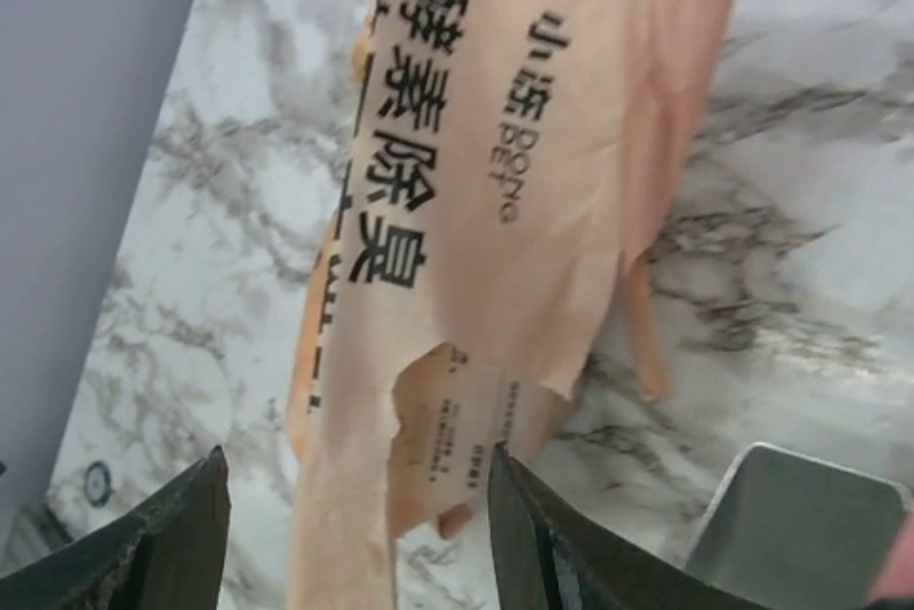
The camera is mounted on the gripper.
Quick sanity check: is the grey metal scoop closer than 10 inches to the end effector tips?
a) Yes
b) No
a

